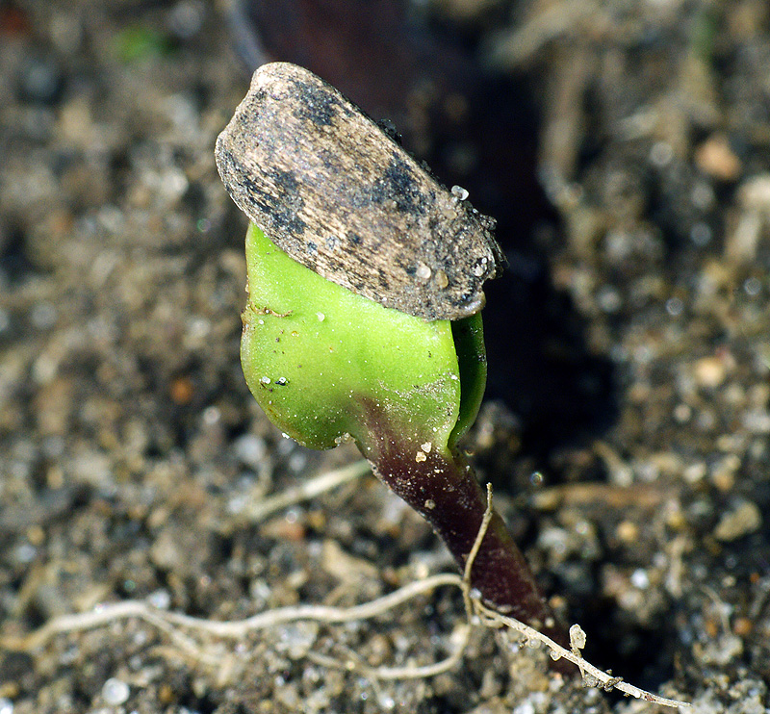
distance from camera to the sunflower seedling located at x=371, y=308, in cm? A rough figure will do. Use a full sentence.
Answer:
In this image, the depth of the sunflower seedling located at x=371, y=308 is roughly 4 centimetres.
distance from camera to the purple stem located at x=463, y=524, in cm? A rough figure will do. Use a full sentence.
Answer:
In this image, the depth of the purple stem located at x=463, y=524 is roughly 4 centimetres.
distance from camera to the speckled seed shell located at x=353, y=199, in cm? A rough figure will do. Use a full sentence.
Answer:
In this image, the depth of the speckled seed shell located at x=353, y=199 is roughly 4 centimetres.
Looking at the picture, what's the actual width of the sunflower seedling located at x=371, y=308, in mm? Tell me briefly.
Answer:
The sunflower seedling located at x=371, y=308 measures 9 millimetres across.
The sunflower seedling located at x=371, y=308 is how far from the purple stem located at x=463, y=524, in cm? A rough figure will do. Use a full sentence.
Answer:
Between the purple stem located at x=463, y=524 and the sunflower seedling located at x=371, y=308, the distance is 1 centimetre.
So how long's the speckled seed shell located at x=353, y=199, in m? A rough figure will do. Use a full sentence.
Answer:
In the real world, the longest dimension of the speckled seed shell located at x=353, y=199 is about 0.01 metres.
